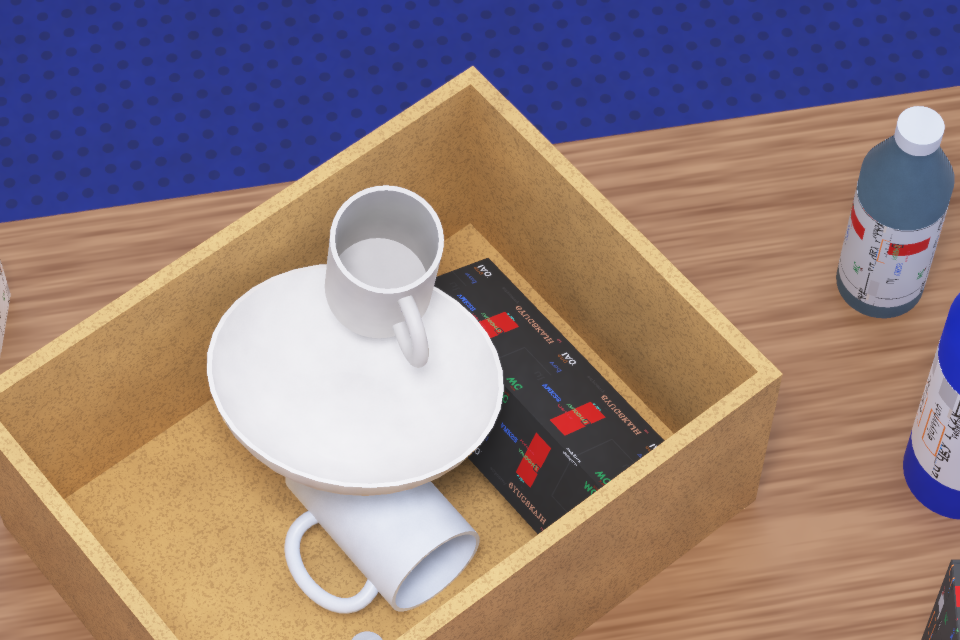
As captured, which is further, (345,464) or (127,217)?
(127,217)

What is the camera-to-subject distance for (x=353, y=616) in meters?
1.67

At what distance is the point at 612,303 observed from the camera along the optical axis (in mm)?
1695

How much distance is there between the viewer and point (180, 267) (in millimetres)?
1606

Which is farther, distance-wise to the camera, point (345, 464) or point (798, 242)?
point (798, 242)

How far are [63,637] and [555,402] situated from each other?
0.35 metres

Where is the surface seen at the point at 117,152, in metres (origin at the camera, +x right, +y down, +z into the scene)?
(-0.379, -0.175, 2.681)

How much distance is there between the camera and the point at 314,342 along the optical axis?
1.67 metres

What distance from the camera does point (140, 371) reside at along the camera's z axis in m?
1.66

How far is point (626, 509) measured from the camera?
1.55 meters

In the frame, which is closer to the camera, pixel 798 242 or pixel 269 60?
pixel 798 242

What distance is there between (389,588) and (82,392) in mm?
231

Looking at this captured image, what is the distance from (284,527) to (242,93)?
43.14 inches

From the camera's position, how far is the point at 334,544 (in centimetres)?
169.3

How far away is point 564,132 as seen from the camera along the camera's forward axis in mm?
2696

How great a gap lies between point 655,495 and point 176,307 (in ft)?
1.07

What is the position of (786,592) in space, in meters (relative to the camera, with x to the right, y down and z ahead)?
(0.201, 0.178, 1.680)

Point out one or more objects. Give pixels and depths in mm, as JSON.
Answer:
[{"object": "bottle", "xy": [896, 218], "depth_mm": 1681}]
